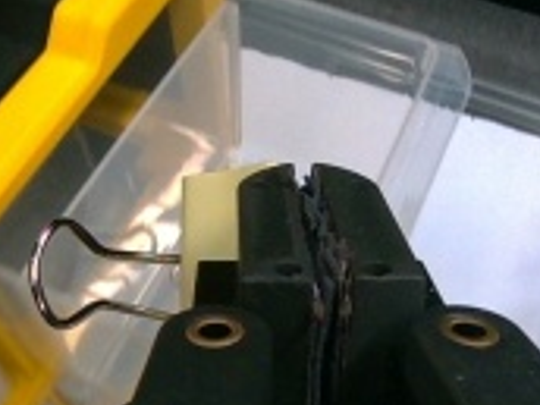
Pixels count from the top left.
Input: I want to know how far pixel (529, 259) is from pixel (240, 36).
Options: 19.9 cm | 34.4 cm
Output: 34.4 cm
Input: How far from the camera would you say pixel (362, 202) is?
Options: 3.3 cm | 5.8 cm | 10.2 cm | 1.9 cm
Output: 10.2 cm
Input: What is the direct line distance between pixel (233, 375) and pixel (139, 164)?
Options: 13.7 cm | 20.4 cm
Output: 13.7 cm
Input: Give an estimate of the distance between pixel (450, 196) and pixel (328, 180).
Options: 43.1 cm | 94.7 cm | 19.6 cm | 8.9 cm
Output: 43.1 cm
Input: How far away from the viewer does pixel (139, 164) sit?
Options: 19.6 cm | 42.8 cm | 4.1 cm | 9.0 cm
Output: 19.6 cm
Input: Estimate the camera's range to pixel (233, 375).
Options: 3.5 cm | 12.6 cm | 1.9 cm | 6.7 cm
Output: 6.7 cm
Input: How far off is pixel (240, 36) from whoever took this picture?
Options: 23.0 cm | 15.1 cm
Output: 23.0 cm
